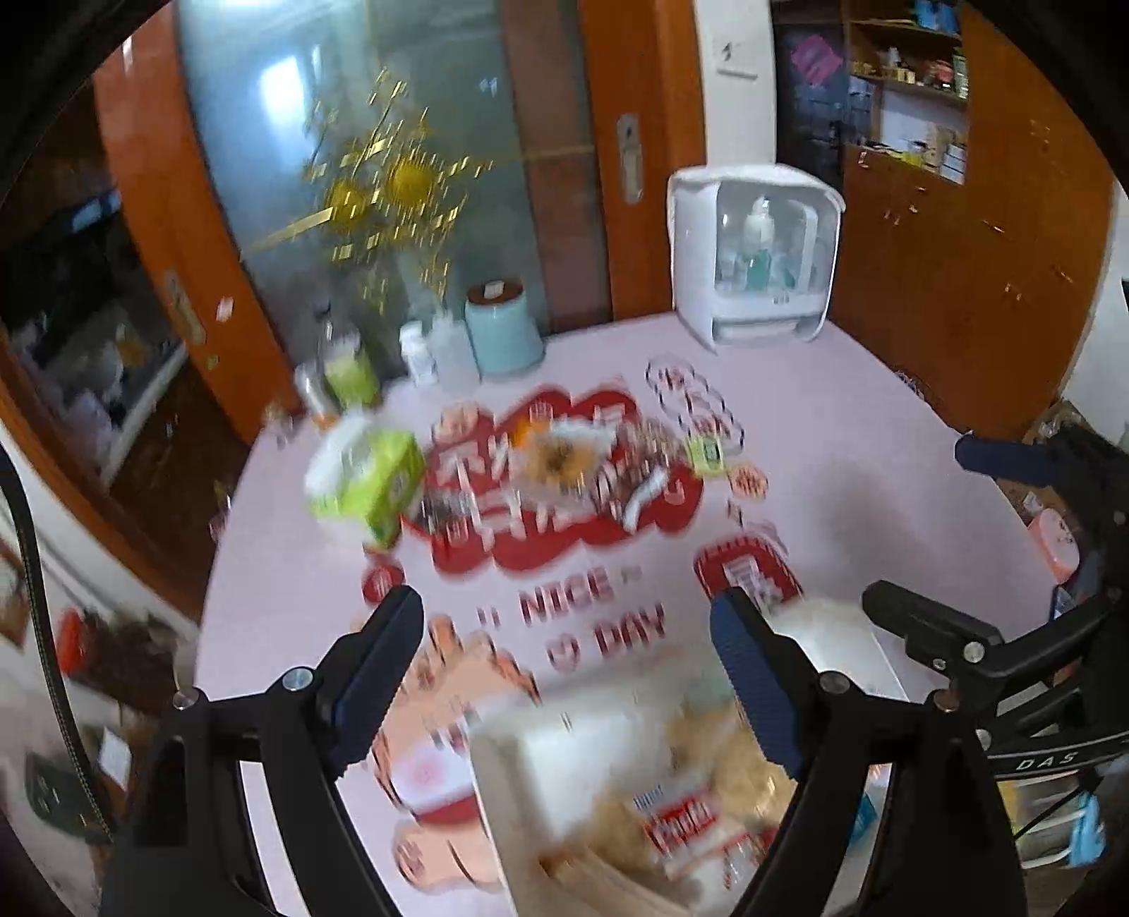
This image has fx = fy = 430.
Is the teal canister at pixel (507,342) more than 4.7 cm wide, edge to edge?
Yes
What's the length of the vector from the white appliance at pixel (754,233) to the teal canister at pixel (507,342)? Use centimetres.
42.1
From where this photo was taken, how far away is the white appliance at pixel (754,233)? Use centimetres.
53.6
